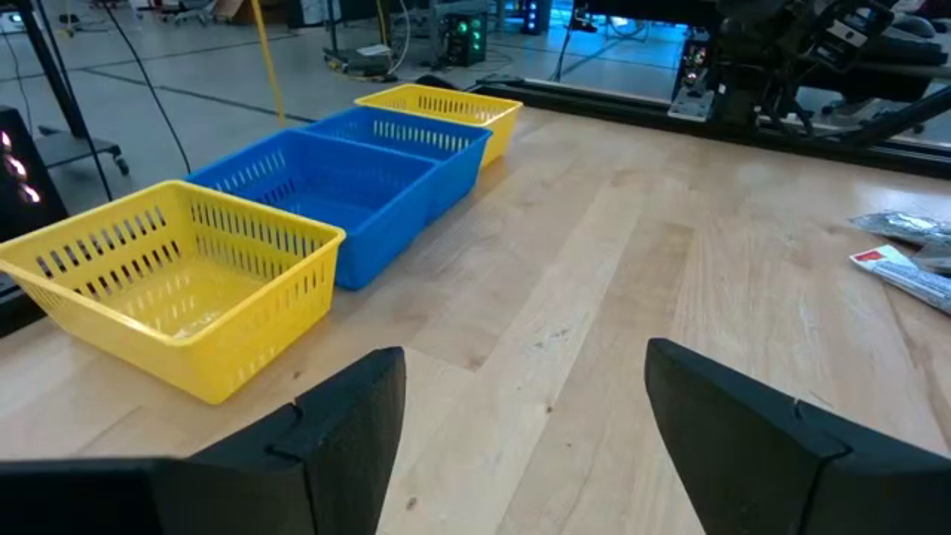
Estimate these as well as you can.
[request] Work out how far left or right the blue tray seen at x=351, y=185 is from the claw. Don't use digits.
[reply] five inches to the left
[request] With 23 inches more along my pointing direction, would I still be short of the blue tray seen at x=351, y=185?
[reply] no
